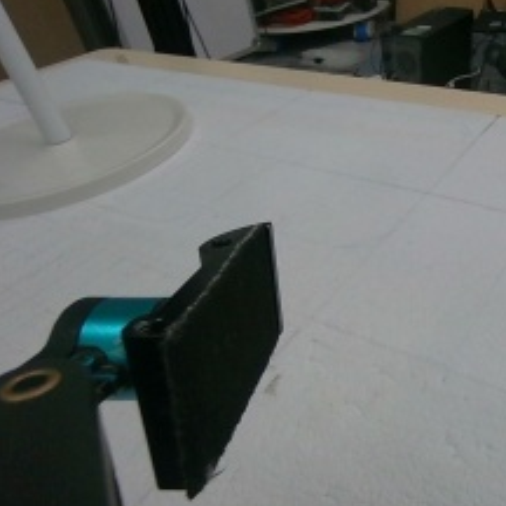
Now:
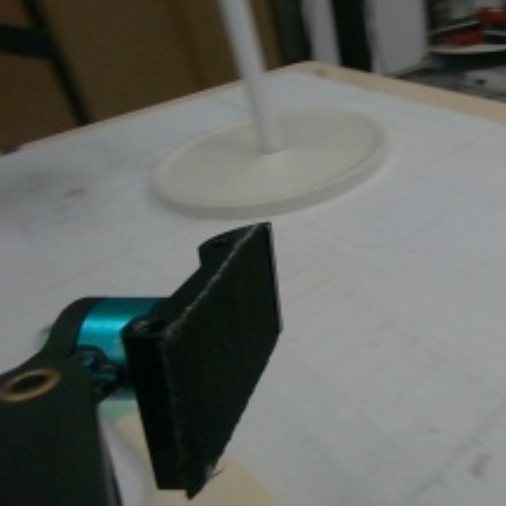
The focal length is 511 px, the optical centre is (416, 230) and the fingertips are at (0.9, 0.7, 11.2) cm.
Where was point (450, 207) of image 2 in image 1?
[255, 172]
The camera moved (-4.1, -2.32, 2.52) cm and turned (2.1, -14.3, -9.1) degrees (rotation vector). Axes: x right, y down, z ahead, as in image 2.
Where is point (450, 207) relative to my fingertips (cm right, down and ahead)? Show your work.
Match in image 1: (255, 172)
Lens distortion: small
With the camera's turn undone = (255, 172) rotated by (-2.1, 14.3, 9.1) degrees = (396, 179)
Shift in x = 396 − 450 = -54 px
Pixels from centre = 396 − 416 = -20 px
Depth = (focal length × move right − pixels from centre × move ahead) / shift = (511 × (-4.1) − (-20) × 2.52) / (-54) = (-2095.1 − (-50.4)) / (-54) = -2044.7 / (-54) = 37.9 cm
Right of the camera = (x − centre x) × depth / focal length = (450 − 416) × 37.9 / 511 = 2.5 cm
Down from the camera = (y − centre y) × depth / focal length = (207 − 230) × 37.9 / 511 = -1.7 cm
From the fingertips = (right, down, depth) − fingertips = (2.5, -1.7, 37.9) − (0.9, 0.7, 11.2) = (1.6, -2.4, 26.7) cm
Between the fingers? no
